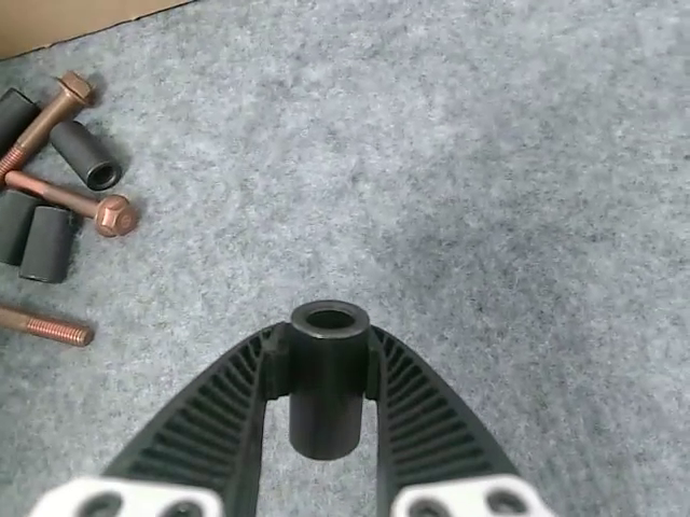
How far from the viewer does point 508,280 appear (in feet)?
0.694

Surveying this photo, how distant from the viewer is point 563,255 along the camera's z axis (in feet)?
0.692

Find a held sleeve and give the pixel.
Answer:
(327, 393)

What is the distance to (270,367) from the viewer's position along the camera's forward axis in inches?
4.60

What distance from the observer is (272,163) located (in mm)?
237

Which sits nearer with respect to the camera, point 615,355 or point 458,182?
point 615,355

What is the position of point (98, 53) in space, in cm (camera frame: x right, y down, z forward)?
(-14.0, -11.2, 26.5)

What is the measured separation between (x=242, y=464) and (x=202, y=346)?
0.145 meters

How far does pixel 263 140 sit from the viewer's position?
9.47 inches

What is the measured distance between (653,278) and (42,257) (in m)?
0.269

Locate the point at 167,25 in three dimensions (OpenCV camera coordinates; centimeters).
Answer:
(-10.1, -12.6, 26.4)

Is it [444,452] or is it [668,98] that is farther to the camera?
[668,98]

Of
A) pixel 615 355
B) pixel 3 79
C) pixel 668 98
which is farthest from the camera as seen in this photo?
pixel 3 79

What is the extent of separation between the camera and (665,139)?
21.7 cm

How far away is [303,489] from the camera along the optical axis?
0.203 meters

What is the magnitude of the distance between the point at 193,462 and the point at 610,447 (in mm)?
173

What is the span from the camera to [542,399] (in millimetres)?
199

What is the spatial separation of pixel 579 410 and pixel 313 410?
4.99 inches
